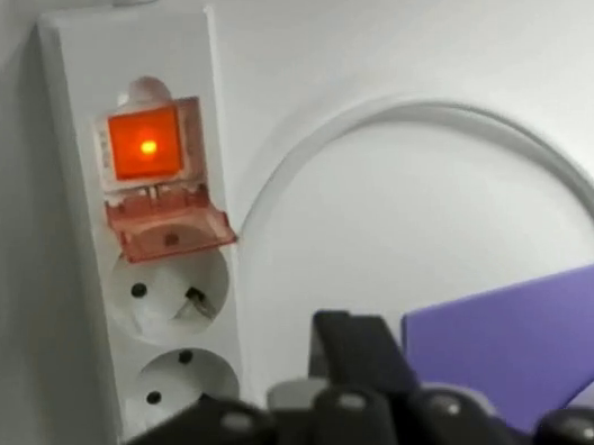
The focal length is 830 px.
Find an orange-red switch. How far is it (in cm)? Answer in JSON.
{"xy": [147, 154], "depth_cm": 25.2}
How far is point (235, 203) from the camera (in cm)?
31.1
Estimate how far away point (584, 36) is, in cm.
32.7
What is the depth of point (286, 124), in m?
0.305
